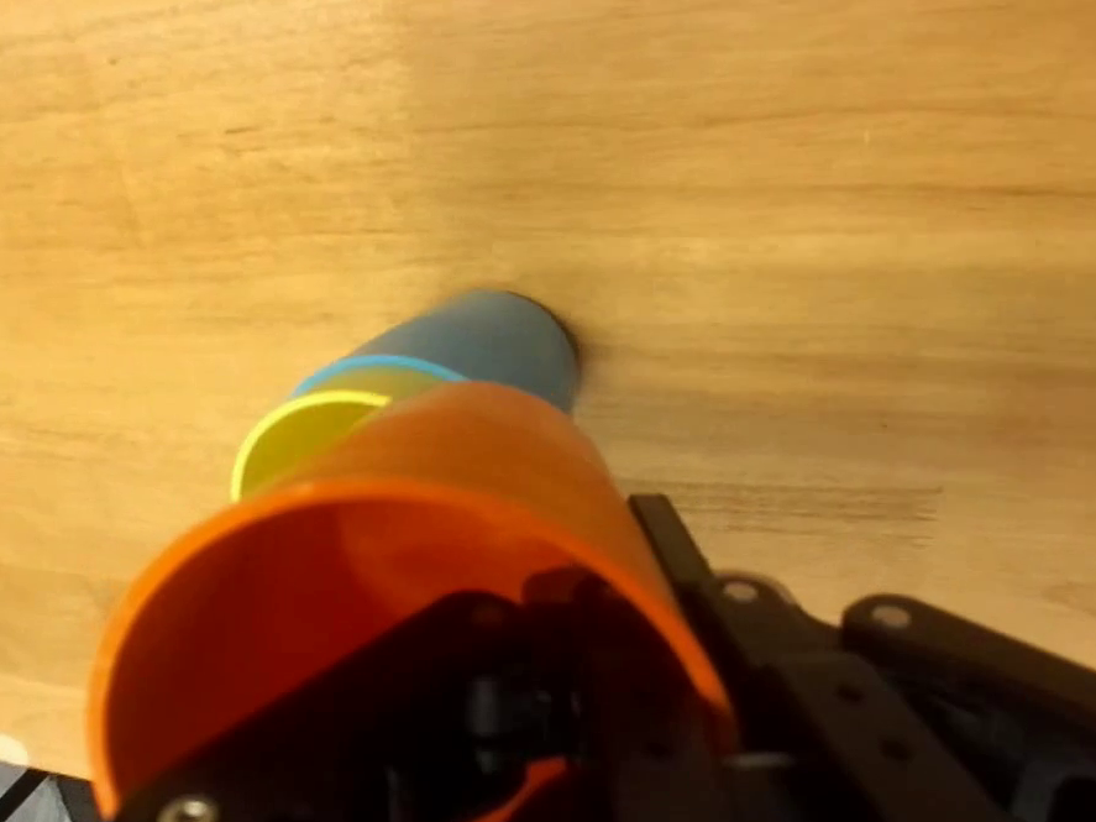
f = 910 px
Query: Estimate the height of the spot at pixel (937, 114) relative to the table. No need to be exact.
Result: It's 0 centimeters up.
